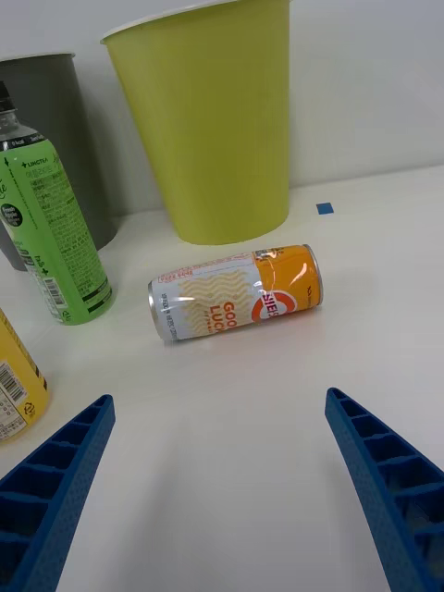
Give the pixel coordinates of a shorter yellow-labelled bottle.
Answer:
(18, 380)

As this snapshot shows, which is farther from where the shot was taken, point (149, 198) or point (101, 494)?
point (149, 198)

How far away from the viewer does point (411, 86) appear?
0.477 meters

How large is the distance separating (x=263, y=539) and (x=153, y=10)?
556mm

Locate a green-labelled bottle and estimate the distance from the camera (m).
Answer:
(52,232), 0.300 m

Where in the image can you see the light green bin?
(213, 117)

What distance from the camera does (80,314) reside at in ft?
1.126

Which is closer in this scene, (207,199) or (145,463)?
(145,463)

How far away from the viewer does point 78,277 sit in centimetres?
32.8

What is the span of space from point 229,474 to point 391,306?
0.183m

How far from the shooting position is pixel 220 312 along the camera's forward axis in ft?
0.908

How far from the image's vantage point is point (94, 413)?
140mm

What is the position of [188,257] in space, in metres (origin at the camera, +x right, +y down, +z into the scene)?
(-0.038, -0.046, 0.429)

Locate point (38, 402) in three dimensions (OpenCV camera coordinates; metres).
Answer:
(-0.127, 0.074, 0.251)

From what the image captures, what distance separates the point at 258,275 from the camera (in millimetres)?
279

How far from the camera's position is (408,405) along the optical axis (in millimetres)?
212

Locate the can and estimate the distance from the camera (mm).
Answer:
(238, 290), 275 mm

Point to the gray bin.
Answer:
(52, 139)

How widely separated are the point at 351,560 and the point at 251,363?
0.436 ft

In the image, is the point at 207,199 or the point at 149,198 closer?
the point at 207,199

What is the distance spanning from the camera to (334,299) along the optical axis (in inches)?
12.19

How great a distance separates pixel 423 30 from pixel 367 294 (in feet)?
1.230
